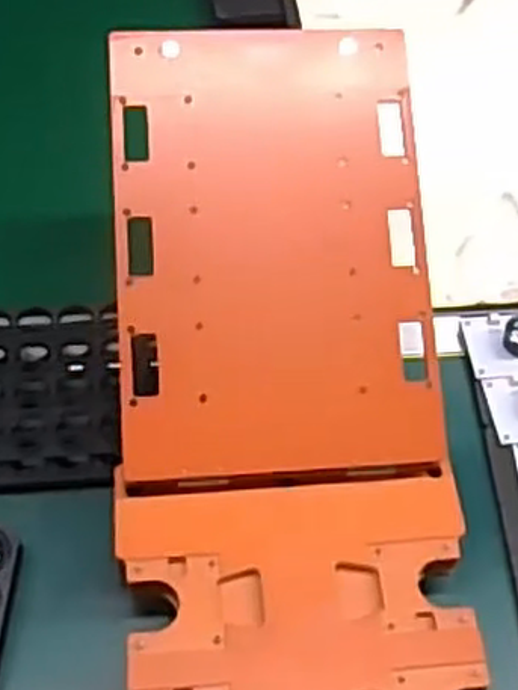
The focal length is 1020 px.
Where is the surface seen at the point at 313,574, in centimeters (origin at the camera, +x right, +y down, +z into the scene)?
(2.6, 10.8, 49.2)

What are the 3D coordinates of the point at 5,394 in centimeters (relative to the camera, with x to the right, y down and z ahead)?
(-13.9, 2.7, 56.5)

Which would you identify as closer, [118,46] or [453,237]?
[118,46]

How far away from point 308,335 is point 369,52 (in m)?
0.158

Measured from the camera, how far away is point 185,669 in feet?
1.516

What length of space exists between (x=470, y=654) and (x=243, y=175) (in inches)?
10.00

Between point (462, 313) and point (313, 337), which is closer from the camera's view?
point (313, 337)

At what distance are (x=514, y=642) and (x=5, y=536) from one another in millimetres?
254

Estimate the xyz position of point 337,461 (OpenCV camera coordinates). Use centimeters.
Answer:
(3.9, 5.7, 51.2)

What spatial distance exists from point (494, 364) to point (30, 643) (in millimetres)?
296

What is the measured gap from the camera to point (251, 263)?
51.7 cm

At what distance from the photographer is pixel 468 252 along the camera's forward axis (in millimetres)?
644

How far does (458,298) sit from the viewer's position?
24.77 inches

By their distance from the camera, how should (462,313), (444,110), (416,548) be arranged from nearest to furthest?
(416,548) < (462,313) < (444,110)

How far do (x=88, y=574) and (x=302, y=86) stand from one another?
27.3 centimetres

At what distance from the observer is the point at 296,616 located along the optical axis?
1.574ft

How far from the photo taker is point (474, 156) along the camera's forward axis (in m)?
0.706

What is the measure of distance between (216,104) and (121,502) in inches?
8.20

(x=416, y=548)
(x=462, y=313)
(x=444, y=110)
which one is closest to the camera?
(x=416, y=548)

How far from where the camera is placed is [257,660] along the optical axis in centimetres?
46.7

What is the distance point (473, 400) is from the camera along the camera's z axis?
1.930 ft

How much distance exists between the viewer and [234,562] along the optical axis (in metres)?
0.492

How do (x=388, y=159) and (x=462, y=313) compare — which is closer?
(x=388, y=159)
